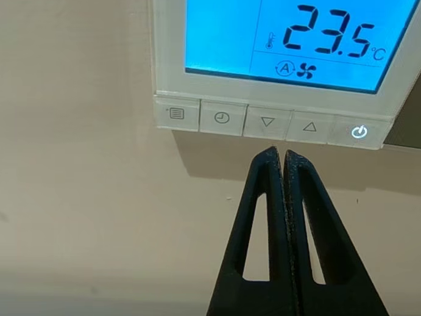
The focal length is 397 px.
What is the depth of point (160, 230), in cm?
22.5
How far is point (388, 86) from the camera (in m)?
0.134
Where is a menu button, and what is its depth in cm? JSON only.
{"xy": [175, 114], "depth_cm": 14.2}
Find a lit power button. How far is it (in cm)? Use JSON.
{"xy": [358, 132], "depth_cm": 14.8}
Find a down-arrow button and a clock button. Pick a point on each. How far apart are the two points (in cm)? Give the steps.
Down-arrow button: at (266, 122), depth ~ 14.5 cm
Clock button: at (222, 118), depth ~ 14.4 cm
Difference in the image plane ~ 1.6 cm
Depth difference = 14.5 - 14.4 = 0.1 cm
Distance = sqrt(difference in the image plane**2 + depth difference**2) = sqrt(1.6**2 + 0.1**2) = 1.6 cm
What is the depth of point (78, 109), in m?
0.162
